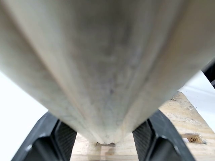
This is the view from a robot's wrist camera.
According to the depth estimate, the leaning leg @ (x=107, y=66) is 1.6 inches from the camera.
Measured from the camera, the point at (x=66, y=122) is 2.5 inches away.
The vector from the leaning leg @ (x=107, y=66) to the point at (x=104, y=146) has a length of 3.6 inches.
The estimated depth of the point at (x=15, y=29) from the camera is 1.2 inches.
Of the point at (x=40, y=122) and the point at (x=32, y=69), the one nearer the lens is the point at (x=32, y=69).
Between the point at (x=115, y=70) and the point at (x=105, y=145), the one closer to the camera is the point at (x=115, y=70).
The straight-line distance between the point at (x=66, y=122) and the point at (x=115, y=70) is 1.9 inches.
